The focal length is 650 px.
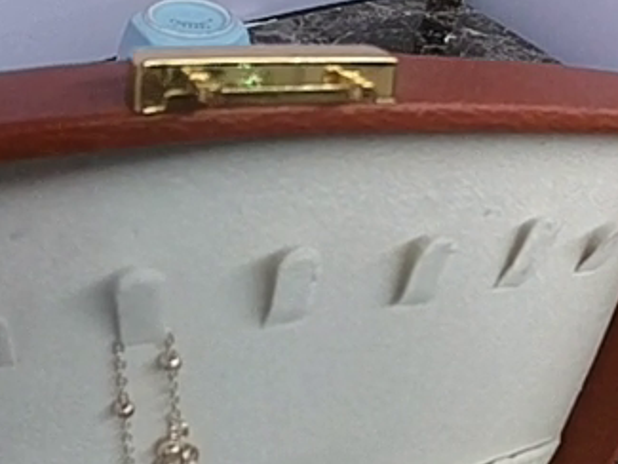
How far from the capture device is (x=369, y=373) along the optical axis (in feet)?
0.425

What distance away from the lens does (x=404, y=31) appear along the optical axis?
25.11 inches

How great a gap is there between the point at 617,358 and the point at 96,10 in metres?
0.462

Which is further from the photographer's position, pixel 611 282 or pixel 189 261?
pixel 611 282

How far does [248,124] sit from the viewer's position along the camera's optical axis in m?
0.079

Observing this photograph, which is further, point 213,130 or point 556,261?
point 556,261

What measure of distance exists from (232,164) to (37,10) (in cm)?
43.1

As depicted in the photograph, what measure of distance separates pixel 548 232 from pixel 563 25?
2.337 feet

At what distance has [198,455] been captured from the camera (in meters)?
0.123

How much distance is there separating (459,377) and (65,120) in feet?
0.345

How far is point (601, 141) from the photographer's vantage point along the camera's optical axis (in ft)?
0.394

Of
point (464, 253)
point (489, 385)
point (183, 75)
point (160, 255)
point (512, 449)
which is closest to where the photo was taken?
point (183, 75)

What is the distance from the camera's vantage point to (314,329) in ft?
0.383

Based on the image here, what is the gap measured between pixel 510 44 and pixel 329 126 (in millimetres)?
664

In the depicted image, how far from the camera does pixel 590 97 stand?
0.103 m

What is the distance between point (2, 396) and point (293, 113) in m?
0.066

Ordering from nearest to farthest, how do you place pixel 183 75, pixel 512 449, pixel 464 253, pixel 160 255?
pixel 183 75, pixel 160 255, pixel 464 253, pixel 512 449

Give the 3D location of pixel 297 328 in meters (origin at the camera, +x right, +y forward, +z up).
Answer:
(-0.002, 0.115, -0.017)

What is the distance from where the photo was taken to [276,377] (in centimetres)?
12.0

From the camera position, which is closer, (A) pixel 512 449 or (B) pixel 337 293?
(B) pixel 337 293

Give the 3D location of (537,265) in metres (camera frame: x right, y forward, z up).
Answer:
(0.048, 0.133, -0.006)

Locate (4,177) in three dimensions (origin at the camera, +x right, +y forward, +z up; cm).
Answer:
(-4.0, 7.9, 0.8)

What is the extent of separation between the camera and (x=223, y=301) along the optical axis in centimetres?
10.5
